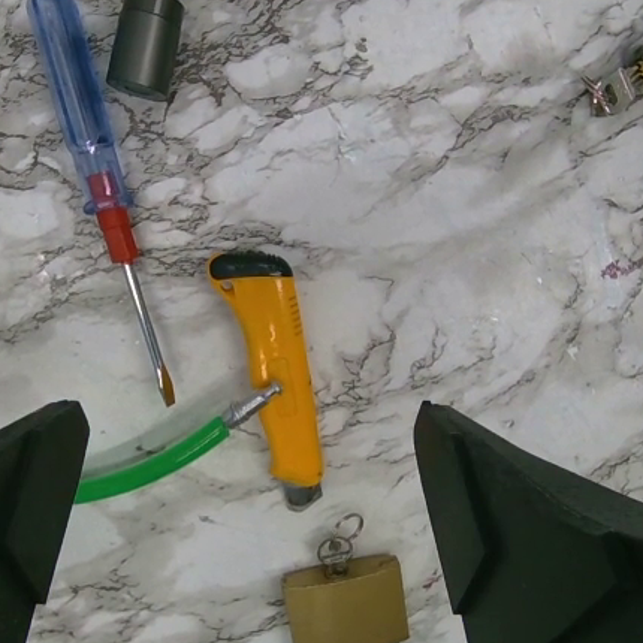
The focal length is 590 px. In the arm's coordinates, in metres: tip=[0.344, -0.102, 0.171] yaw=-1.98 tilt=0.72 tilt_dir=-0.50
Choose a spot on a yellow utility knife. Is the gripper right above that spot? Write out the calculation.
Yellow utility knife: pixel (274, 370)
Going straight down, the gripper lands at: (237, 332)
Offset right in the image ~ 0.017 m
Offset up in the image ~ -0.017 m
Image right, in the arm's axes = (cos(yaw), sin(yaw)) = (cos(-1.98), sin(-1.98)) = (-0.398, -0.917)
Image up, in the arm's axes = (-sin(yaw), cos(yaw)) = (0.917, -0.398)
Move = offset right * image right + offset up * image up = 0.017 * (-0.398, -0.917) + (-0.017) * (0.917, -0.398) = (-0.022, -0.009) m
Goal = tip + move = (0.344, -0.102) + (-0.022, -0.009) = (0.322, -0.111) m
Distance to move = sqrt((-0.022)**2 + (-0.009)**2) = 0.024 m
Lined up (within 0.02 m)? 0.024 >= 0.02, so no
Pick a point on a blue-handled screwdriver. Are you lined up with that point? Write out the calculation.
Blue-handled screwdriver: pixel (97, 157)
Going straight down, the gripper lands at: (237, 332)
Offset right in the image ~ -0.063 m
Offset up in the image ~ 0.083 m
Image right, in the arm's axes = (cos(yaw), sin(yaw)) = (cos(-1.98), sin(-1.98)) = (-0.398, -0.917)
Image up, in the arm's axes = (-sin(yaw), cos(yaw)) = (0.917, -0.398)
Move = offset right * image right + offset up * image up = -0.063 * (-0.398, -0.917) + 0.083 * (0.917, -0.398) = (0.101, 0.025) m
Goal = tip + move = (0.344, -0.102) + (0.101, 0.025) = (0.445, -0.077) m
Distance to move = sqrt(0.101**2 + 0.025**2) = 0.104 m
Lined up (within 0.02 m)? 0.104 >= 0.02, so no
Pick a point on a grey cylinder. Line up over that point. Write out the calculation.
Grey cylinder: pixel (147, 41)
Going straight down, the gripper lands at: (237, 332)
Offset right in the image ~ -0.039 m
Offset up in the image ~ 0.129 m
Image right, in the arm's axes = (cos(yaw), sin(yaw)) = (cos(-1.98), sin(-1.98)) = (-0.398, -0.917)
Image up, in the arm's axes = (-sin(yaw), cos(yaw)) = (0.917, -0.398)
Move = offset right * image right + offset up * image up = -0.039 * (-0.398, -0.917) + 0.129 * (0.917, -0.398) = (0.134, -0.016) m
Goal = tip + move = (0.344, -0.102) + (0.134, -0.016) = (0.478, -0.118) m
Distance to move = sqrt(0.134**2 + (-0.016)**2) = 0.135 m
Lined up before moving (within 0.02 m)? 0.135 >= 0.02, so no
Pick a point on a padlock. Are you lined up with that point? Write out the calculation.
Padlock: pixel (347, 607)
Going straight down, the gripper lands at: (237, 332)
Offset right in the image ~ 0.058 m
Offset up in the image ~ -0.152 m
Image right, in the arm's axes = (cos(yaw), sin(yaw)) = (cos(-1.98), sin(-1.98)) = (-0.398, -0.917)
Image up, in the arm's axes = (-sin(yaw), cos(yaw)) = (0.917, -0.398)
Move = offset right * image right + offset up * image up = 0.058 * (-0.398, -0.917) + (-0.152) * (0.917, -0.398) = (-0.162, 0.007) m
Goal = tip + move = (0.344, -0.102) + (-0.162, 0.007) = (0.182, -0.095) m
Distance to move = sqrt((-0.162)**2 + 0.007**2) = 0.162 m
Lined up (within 0.02 m)? 0.162 >= 0.02, so no
